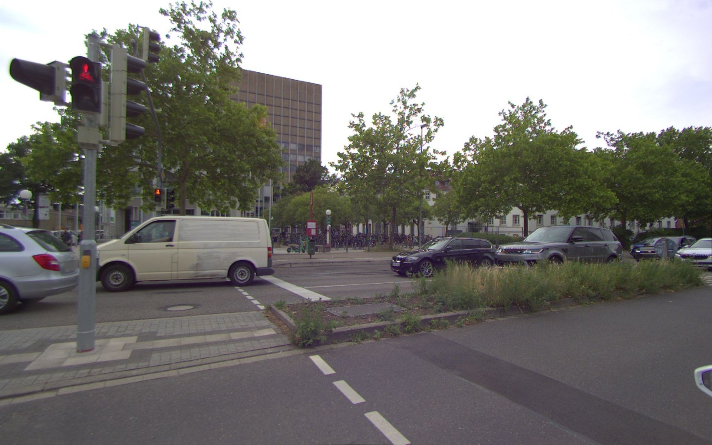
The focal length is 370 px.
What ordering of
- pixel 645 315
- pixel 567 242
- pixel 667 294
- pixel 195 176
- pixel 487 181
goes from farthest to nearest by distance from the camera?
pixel 487 181
pixel 195 176
pixel 567 242
pixel 667 294
pixel 645 315

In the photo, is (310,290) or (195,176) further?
(195,176)

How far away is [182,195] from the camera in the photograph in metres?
20.1

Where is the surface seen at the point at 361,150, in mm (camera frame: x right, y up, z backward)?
(225, 5137, -26059)

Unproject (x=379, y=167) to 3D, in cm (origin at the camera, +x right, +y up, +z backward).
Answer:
(139, 380, -2482)

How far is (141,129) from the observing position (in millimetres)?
20624

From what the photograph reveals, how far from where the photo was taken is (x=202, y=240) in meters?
9.93

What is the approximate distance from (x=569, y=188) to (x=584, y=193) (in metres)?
1.59

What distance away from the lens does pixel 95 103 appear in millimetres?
4084

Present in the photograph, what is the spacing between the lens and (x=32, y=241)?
20.9 feet

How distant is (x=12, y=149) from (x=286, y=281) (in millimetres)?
78178

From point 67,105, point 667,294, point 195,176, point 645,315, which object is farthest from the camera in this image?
point 195,176

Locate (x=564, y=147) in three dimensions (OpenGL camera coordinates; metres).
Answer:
(18.45, 6.72, -32.67)

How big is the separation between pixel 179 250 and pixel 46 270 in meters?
3.40

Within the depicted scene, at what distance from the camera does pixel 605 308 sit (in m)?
7.31

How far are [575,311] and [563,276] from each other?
1.08 metres

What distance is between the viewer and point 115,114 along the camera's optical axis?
428cm

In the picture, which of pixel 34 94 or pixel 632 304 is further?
pixel 632 304

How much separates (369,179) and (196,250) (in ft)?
49.3

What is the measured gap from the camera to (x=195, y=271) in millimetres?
9800

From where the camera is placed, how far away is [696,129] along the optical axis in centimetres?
4171

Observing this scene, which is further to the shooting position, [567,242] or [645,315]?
[567,242]

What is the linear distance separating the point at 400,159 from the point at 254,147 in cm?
1047
